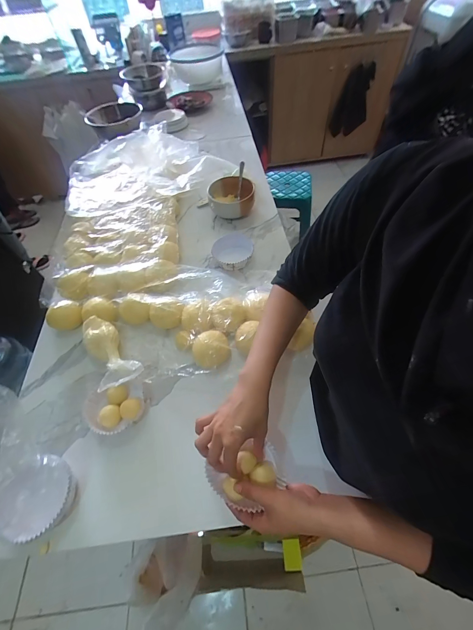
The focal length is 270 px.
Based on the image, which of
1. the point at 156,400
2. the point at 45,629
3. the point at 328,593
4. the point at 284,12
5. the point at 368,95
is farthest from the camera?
the point at 368,95

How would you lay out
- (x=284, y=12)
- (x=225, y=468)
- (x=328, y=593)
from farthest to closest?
(x=284, y=12) > (x=328, y=593) > (x=225, y=468)

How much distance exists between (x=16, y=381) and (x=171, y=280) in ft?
3.81

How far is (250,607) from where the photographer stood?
1.03 meters

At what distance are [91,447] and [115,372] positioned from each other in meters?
0.13

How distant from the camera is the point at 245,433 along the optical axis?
33.8 cm

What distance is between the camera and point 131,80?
113.5 centimetres

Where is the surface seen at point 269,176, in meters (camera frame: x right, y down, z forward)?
(0.182, -0.763, 1.475)

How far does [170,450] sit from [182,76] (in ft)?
5.13

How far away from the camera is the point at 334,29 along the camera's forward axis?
1.50 metres

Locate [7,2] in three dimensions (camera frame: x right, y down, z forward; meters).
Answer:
(-1.354, -1.847, 1.586)

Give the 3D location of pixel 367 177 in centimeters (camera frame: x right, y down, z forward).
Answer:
(11.6, -12.2, 23.8)

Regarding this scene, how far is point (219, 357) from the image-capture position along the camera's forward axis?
19.10 inches

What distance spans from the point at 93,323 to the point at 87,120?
0.95 metres

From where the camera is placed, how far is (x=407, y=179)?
0.21 m

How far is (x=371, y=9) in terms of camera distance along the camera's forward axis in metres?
1.45

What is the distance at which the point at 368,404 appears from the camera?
40.2cm

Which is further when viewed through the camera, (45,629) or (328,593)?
(328,593)

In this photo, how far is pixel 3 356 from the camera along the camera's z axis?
114.4 cm

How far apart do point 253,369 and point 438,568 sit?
16.51 inches

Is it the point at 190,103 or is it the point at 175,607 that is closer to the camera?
the point at 175,607

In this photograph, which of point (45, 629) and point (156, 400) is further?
point (45, 629)

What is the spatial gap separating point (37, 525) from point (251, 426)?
1.058 feet
